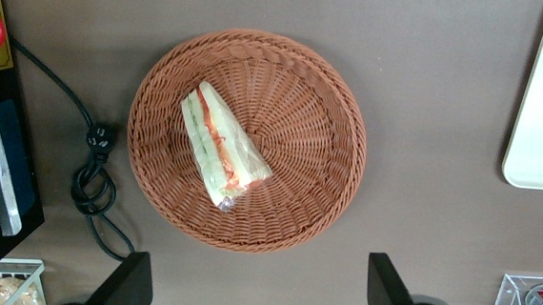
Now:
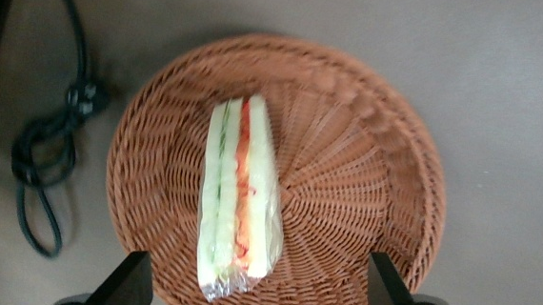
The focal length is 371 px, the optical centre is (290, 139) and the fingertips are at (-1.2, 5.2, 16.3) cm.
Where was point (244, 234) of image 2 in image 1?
[228, 164]
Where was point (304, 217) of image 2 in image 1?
[276, 147]
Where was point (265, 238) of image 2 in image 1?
[242, 163]
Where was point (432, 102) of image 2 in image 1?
[318, 30]
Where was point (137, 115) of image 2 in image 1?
[136, 130]
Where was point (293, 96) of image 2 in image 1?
[227, 71]
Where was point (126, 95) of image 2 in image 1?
[124, 124]
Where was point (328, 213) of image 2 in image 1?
[289, 137]
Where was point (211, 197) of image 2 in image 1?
[201, 154]
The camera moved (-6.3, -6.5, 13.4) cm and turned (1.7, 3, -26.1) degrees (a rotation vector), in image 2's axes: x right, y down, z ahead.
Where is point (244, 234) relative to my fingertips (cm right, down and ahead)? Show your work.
In image 1: (228, 164)
Lens distortion: small
Corrected for the turn = (228, 164) rotated by (-1.7, -3, 26.1) degrees = (201, 140)
Shift in y = 140 - 234 = -94 px
Pixels from centre = 140 - 139 = 1 px
Depth = (focal length * move down - pixels from centre * move ahead) / shift = (371 * (-6.5) - 1 * 13.4) / (-94) = (-2411.5 - 13.4) / (-94) = -2424.9 / (-94) = 25.8 cm
Right of the camera = (x - centre x) * depth / focal length = (244 - 290) * 25.8 / 371 = -3.2 cm
Down from the camera = (y - centre y) * depth / focal length = (234 - 139) * 25.8 / 371 = 6.6 cm
From the fingertips = (right, down, depth) - fingertips = (-3.2, 6.6, 25.8) - (-1.2, 5.2, 16.3) = (-2.0, 1.4, 9.5) cm
If I closed now, would that point be between the fingertips? no
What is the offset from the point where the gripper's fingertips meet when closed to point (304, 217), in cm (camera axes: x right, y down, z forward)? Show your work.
In image 1: (276, 147)
Lens distortion: small
Corrected for the turn = (276, 147) rotated by (-1.7, -3, 26.1) degrees = (253, 146)
Shift in y = 146 - 217 = -71 px
Pixels from centre = 146 - 139 = 7 px
Depth = (focal length * move down - pixels from centre * move ahead) / shift = (371 * (-6.5) - 7 * 13.4) / (-71) = (-2411.5 - 93.8) / (-71) = -2505.3 / (-71) = 35.3 cm
Right of the camera = (x - centre x) * depth / focal length = (304 - 290) * 35.3 / 371 = 1.3 cm
Down from the camera = (y - centre y) * depth / focal length = (217 - 139) * 35.3 / 371 = 7.4 cm
From the fingertips = (right, down, depth) - fingertips = (1.3, 7.4, 35.3) - (-1.2, 5.2, 16.3) = (2.5, 2.2, 19.0) cm
If I closed now, would that point be between the fingertips? no
